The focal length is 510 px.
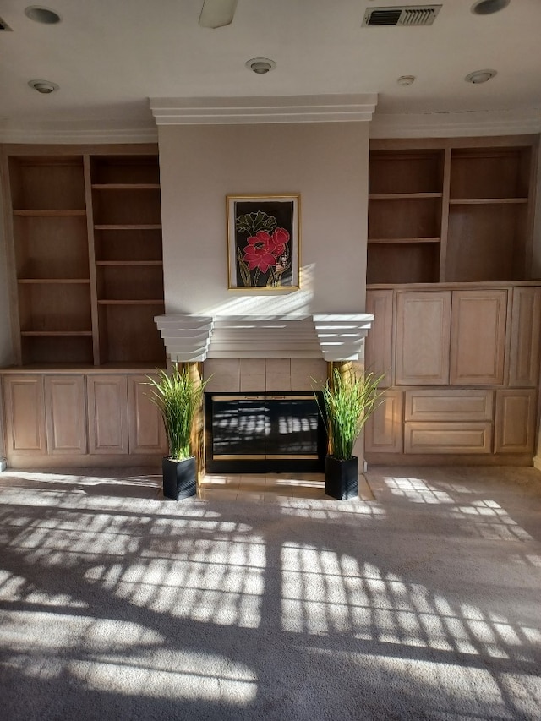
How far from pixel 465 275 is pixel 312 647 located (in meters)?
3.34

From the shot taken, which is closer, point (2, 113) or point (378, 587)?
point (378, 587)

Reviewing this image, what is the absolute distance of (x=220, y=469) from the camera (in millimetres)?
4059

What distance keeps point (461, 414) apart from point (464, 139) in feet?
7.13

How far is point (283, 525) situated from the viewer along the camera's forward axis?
3.16 m

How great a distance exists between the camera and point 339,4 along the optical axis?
235cm

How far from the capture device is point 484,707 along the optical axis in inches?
69.5

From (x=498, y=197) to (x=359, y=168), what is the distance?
1.45 m

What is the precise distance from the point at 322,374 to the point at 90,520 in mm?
1925

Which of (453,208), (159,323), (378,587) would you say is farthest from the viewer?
(453,208)

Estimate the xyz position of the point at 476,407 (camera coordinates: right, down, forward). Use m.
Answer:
(1.66, 0.38, 4.13)

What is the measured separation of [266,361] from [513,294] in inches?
78.7

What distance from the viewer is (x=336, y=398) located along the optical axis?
3.59 metres

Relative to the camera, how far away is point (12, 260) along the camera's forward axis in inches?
166

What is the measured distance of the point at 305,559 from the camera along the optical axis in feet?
8.98

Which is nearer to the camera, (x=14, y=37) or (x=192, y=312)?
(x=14, y=37)

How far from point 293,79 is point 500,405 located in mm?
2879

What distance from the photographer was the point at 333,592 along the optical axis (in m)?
2.44

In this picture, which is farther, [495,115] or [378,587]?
[495,115]

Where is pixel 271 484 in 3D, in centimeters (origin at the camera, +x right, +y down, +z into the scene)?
(1, 93, 384)

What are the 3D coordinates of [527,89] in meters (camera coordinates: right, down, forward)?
(1.72, -1.82, 3.42)

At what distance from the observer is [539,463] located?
4.07 meters

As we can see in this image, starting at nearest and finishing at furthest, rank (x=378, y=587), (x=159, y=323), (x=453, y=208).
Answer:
(x=378, y=587), (x=159, y=323), (x=453, y=208)
